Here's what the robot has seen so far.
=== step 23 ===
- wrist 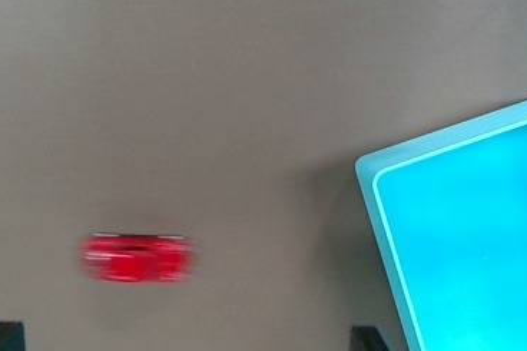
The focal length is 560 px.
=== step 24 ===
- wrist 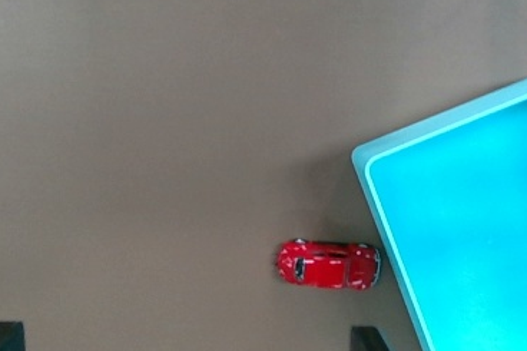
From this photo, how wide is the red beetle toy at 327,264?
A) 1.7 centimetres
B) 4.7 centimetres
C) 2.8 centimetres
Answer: B
